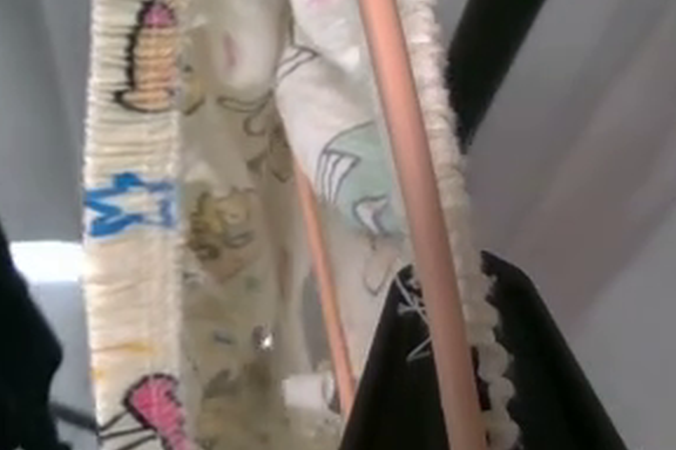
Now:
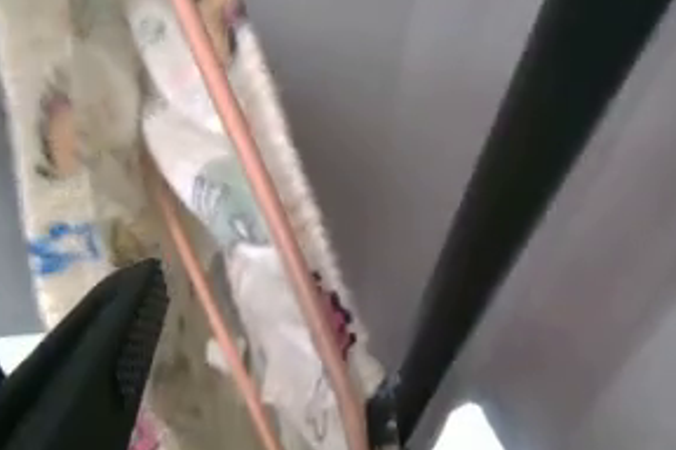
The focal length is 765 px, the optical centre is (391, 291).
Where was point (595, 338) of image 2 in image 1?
[563, 294]
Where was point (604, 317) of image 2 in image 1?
[574, 272]
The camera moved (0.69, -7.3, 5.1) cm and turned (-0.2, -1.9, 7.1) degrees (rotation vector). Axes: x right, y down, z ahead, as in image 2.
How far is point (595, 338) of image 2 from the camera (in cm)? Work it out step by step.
In image 1: (563, 294)
Lens distortion: small
With the camera's turn undone = (563, 294) rotated by (0.2, 1.9, -7.1) degrees = (589, 268)
Disparity in y = 268 - 338 = -70 px
Pixels from centre = 268 - 291 = -23 px
Depth = (focal length * move down - pixels from centre * move ahead) / disparity = (765 * (-7.3) - (-23) * 5.1) / (-70) = (-5584.5 - (-117.3)) / (-70) = -5467.2 / (-70) = 78.1 cm
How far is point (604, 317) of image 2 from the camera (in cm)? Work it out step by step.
In image 1: (574, 272)
Lens distortion: small
With the camera's turn undone = (574, 272) rotated by (0.2, 1.9, -7.1) degrees = (597, 245)
Disparity in y = 245 - 317 = -72 px
Pixels from centre = 245 - 291 = -46 px
Depth = (focal length * move down - pixels from centre * move ahead) / disparity = (765 * (-7.3) - (-46) * 5.1) / (-72) = (-5584.5 - (-234.6)) / (-72) = -5349.9 / (-72) = 74.3 cm
